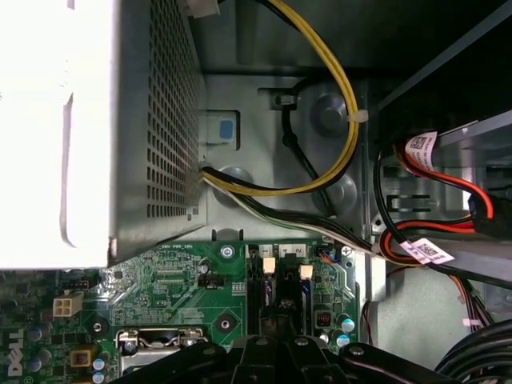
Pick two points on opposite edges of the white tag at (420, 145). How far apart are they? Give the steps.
Real size ≈ 1.4 cm
Endpoints: (418, 164), (422, 133)
Apparent size = √((422 − 418)² + (164 − 133)²) = 31 px
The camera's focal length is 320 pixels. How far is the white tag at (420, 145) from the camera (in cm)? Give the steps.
Depth = focal length × real size ÷ apparent size = 320 × 1.4 ÷ 31 = 14.5 cm
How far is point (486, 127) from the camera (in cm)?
11.6
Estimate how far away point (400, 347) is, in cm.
21.0
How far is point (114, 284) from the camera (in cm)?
18.7
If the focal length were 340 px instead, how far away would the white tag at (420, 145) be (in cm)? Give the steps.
Depth = focal length × real size ÷ apparent size = 340 × 1.4 ÷ 31 = 15.4 cm
